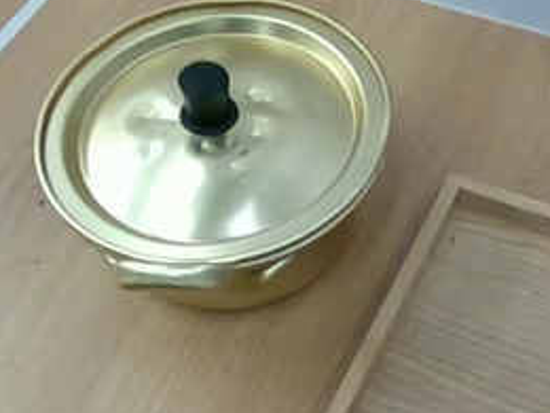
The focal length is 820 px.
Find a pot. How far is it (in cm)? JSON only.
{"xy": [210, 145], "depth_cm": 38.1}
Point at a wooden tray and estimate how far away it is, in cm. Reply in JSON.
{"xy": [538, 373], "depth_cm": 39.0}
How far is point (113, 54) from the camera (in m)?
0.422
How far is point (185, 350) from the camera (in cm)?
41.3
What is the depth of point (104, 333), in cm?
41.9
